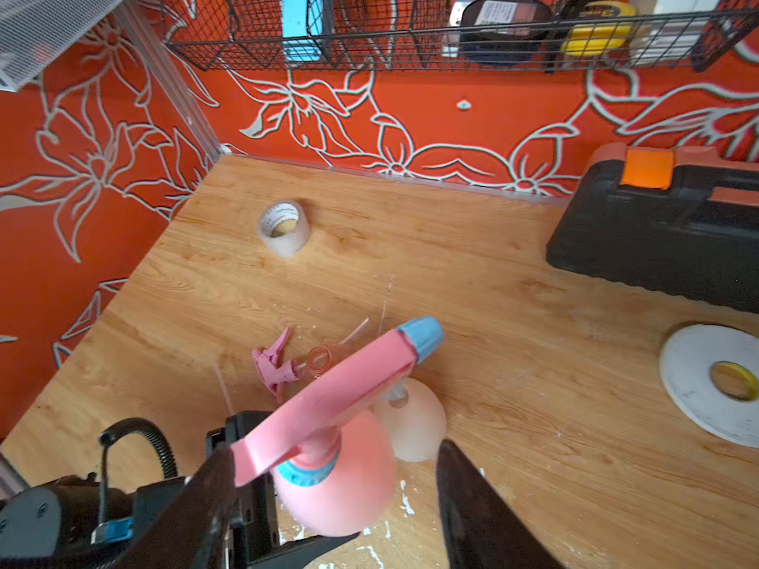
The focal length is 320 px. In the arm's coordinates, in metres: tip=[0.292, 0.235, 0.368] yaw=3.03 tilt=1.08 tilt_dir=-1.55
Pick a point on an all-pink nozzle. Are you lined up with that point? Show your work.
All-pink nozzle: at (273, 367)
Going straight down, the gripper lands at: (391, 489)
Gap right in the picture ≈ -0.186 m
Gap up in the picture ≈ 0.158 m
Picture right, in the arm's axes = (cos(yaw), sin(yaw)) = (cos(3.03), sin(3.03)) = (-0.994, 0.111)
Picture up, in the arm's axes = (-sin(yaw), cos(yaw)) = (-0.111, -0.994)
Move = gap right × picture right + gap up × picture up = -0.186 × (-0.994, 0.111) + 0.158 × (-0.111, -0.994) = (0.167, -0.178) m
Goal = tip + move = (0.292, 0.235) + (0.167, -0.178) = (0.459, 0.057) m
Distance to move = √(0.167² + (-0.178)²) = 0.244 m
Lined up (within 0.02 m)? 0.244 ≥ 0.02, so no
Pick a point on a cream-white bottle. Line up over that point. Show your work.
Cream-white bottle: at (413, 423)
Going straight down, the gripper lands at: (391, 489)
Gap right in the picture ≈ 0.018 m
Gap up in the picture ≈ 0.054 m
Picture right, in the arm's axes = (cos(yaw), sin(yaw)) = (cos(3.03), sin(3.03)) = (-0.994, 0.111)
Picture up, in the arm's axes = (-sin(yaw), cos(yaw)) = (-0.111, -0.994)
Move = gap right × picture right + gap up × picture up = 0.018 × (-0.994, 0.111) + 0.054 × (-0.111, -0.994) = (-0.024, -0.052) m
Goal = tip + move = (0.292, 0.235) + (-0.024, -0.052) = (0.268, 0.183) m
Distance to move = √((-0.024)² + (-0.052)²) = 0.057 m
Lined up already (within 0.02 m)? 0.057 ≥ 0.02, so no
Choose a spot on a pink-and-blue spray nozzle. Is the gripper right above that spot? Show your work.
Pink-and-blue spray nozzle: at (349, 383)
Going straight down, the gripper lands at: (391, 489)
Gap right in the picture ≈ 0.001 m
Gap up in the picture ≈ 0.023 m
Picture right, in the arm's axes = (cos(yaw), sin(yaw)) = (cos(3.03), sin(3.03)) = (-0.994, 0.111)
Picture up, in the arm's axes = (-sin(yaw), cos(yaw)) = (-0.111, -0.994)
Move = gap right × picture right + gap up × picture up = 0.001 × (-0.994, 0.111) + 0.023 × (-0.111, -0.994) = (-0.004, -0.023) m
Goal = tip + move = (0.292, 0.235) + (-0.004, -0.023) = (0.288, 0.212) m
Distance to move = √((-0.004)² + (-0.023)²) = 0.023 m
Lined up (within 0.02 m)? 0.023 ≥ 0.02, so no
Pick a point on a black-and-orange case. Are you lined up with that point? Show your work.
Black-and-orange case: at (680, 236)
Going straight down, the gripper lands at: (391, 489)
Gap right in the picture ≈ 0.303 m
Gap up in the picture ≈ 0.205 m
Picture right, in the arm's axes = (cos(yaw), sin(yaw)) = (cos(3.03), sin(3.03)) = (-0.994, 0.111)
Picture up, in the arm's axes = (-sin(yaw), cos(yaw)) = (-0.111, -0.994)
Move = gap right × picture right + gap up × picture up = 0.303 × (-0.994, 0.111) + 0.205 × (-0.111, -0.994) = (-0.324, -0.170) m
Goal = tip + move = (0.292, 0.235) + (-0.324, -0.170) = (-0.032, 0.065) m
Distance to move = √((-0.324)² + (-0.170)²) = 0.366 m
Lined up (within 0.02 m)? 0.366 ≥ 0.02, so no
